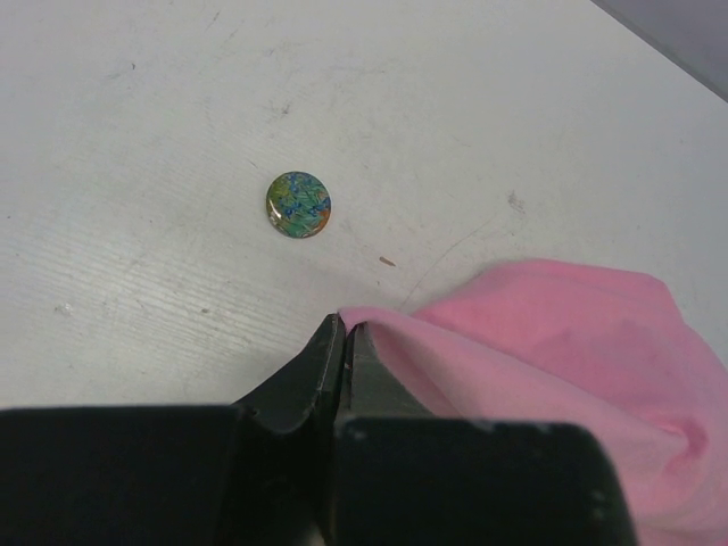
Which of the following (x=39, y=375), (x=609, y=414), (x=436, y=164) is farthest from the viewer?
(x=436, y=164)

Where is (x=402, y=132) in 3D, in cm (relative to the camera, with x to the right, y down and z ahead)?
(3.0, -10.9, 33.5)

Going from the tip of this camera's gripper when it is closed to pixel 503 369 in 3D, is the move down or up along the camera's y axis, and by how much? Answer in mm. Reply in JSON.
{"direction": "down", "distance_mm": 32}

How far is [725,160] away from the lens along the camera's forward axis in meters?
0.479

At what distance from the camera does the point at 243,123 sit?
29.1 centimetres

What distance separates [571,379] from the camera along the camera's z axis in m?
0.293

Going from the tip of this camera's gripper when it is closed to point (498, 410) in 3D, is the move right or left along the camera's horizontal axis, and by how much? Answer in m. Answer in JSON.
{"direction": "right", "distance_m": 0.076}

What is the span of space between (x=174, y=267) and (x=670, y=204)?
0.450 meters

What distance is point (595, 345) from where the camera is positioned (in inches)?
12.06

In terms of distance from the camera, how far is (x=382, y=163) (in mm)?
323

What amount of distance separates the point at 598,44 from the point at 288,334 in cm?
41.9

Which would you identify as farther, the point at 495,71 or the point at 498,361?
the point at 495,71

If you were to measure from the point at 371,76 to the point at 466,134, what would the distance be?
0.288 ft

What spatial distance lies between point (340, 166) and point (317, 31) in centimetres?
10.6

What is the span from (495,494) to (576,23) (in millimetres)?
521

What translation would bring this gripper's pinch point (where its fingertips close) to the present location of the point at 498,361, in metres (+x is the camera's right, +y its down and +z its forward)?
(0.079, 0.028, 0.093)

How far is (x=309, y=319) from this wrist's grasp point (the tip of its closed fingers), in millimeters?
137

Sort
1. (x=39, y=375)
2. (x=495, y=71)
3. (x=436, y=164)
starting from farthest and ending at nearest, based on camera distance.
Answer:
(x=495, y=71)
(x=436, y=164)
(x=39, y=375)

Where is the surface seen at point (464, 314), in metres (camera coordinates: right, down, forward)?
(0.067, 0.024, 0.292)

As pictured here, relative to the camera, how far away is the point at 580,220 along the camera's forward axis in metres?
0.384

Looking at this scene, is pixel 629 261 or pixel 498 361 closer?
pixel 498 361

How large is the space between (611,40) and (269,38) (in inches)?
13.91

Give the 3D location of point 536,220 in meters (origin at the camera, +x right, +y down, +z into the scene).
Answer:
(0.143, -0.048, 0.366)

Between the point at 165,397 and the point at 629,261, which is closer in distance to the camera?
the point at 165,397

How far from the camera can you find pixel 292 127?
0.303 metres

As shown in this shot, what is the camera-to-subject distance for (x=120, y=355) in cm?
24.1

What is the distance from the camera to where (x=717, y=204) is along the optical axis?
45.9 centimetres
